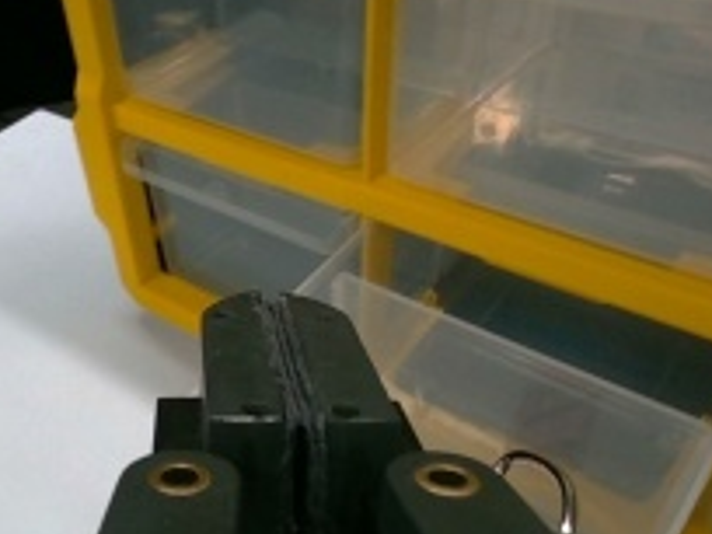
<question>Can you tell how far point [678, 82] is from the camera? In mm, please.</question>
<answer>Maybe 196mm.</answer>
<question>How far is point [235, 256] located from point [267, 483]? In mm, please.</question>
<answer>Roughly 254mm in a straight line.</answer>
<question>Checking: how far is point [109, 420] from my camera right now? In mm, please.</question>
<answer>It's 328mm away.</answer>
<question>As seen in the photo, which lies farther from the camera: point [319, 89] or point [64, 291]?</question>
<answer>The more distant is point [64, 291].</answer>
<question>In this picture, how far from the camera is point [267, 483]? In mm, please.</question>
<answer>Roughly 79mm.</answer>
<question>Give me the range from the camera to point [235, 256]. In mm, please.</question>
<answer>The camera is 328mm from point [235, 256].</answer>
